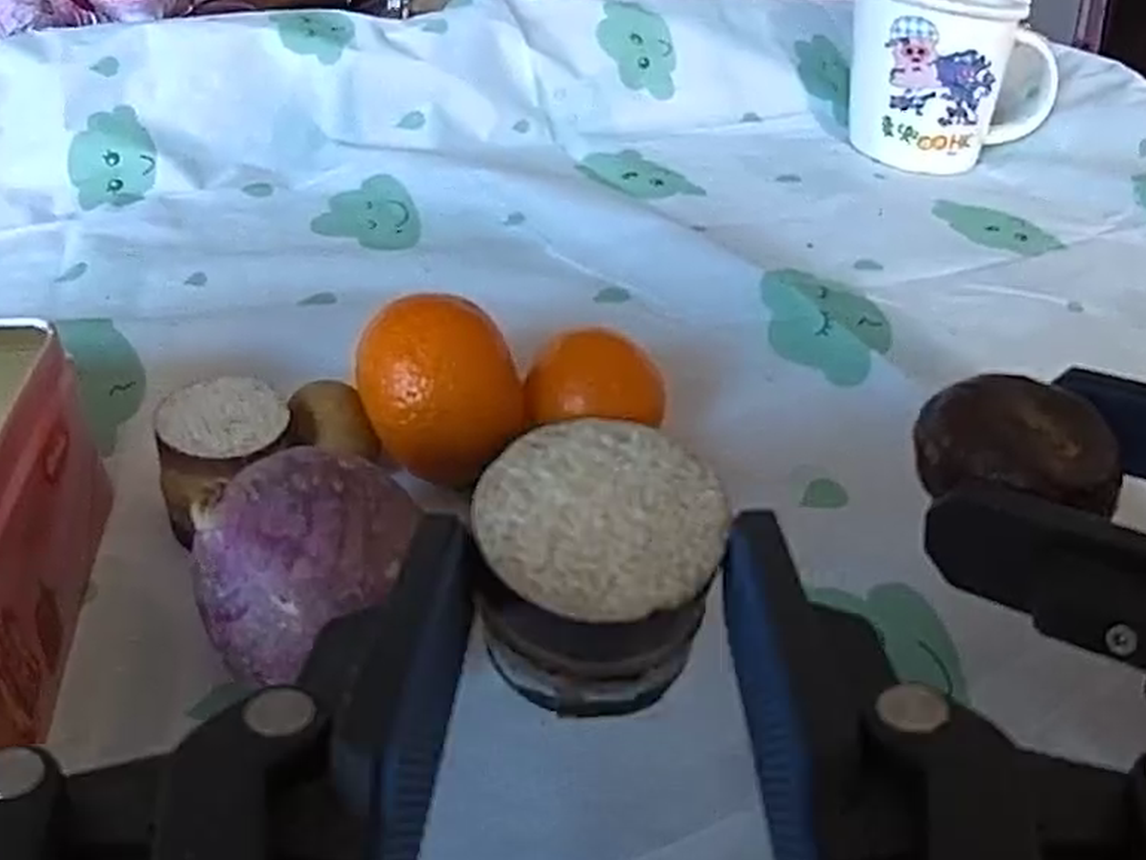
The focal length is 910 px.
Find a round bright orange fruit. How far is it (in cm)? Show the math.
Location: (436, 375)
Edge pixels: (371, 422), (510, 352)
Size in pixels = √((510 - 371)² + (422 - 352)²) = 156 px
True size ≈ 3.7 cm
Depth = focal length × true size / size in pixels = 910 × 3.7 / 156 = 21.6 cm
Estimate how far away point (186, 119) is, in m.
0.396
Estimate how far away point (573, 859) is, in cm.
13.5
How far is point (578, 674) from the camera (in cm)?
11.2
